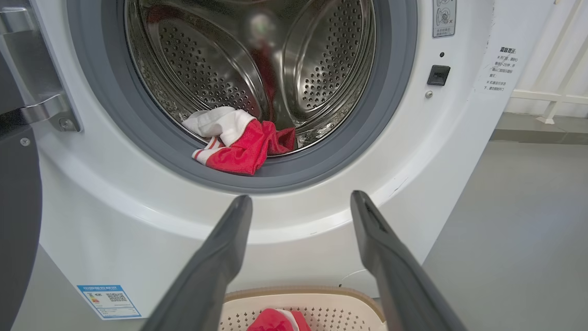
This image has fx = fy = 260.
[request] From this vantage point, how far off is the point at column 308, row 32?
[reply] Roughly 48.9 cm from the viewpoint.
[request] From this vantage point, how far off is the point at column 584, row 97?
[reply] Roughly 113.1 cm from the viewpoint.
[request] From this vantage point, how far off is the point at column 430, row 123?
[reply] Roughly 29.1 cm from the viewpoint.
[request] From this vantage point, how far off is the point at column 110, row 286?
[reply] Roughly 38.1 cm from the viewpoint.
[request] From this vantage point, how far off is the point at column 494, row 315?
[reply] Roughly 47.3 cm from the viewpoint.
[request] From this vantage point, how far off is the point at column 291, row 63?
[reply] Roughly 53.5 cm from the viewpoint.
